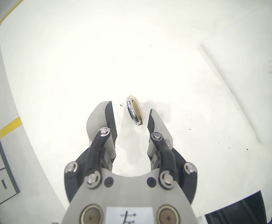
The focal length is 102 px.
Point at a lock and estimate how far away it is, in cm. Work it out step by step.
Position in the image: (138, 110)
Edge pixels: (129, 96), (139, 125)
Apparent size = √((139 - 129)² + (125 - 96)²) = 31 px
Real size ≈ 4.6 cm
Depth = focal length · real size / apparent size = 102 · 4.6 / 31 = 15.1 cm
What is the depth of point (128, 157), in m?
0.19
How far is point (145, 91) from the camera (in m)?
0.18
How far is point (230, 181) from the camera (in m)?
0.17
